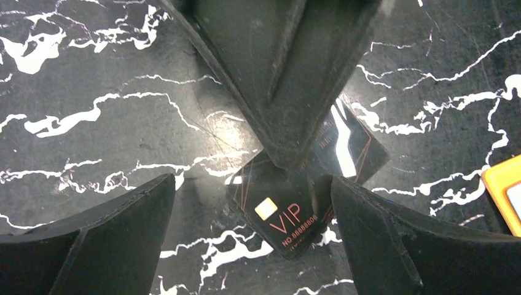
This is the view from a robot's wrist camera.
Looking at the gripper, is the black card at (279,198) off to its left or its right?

right

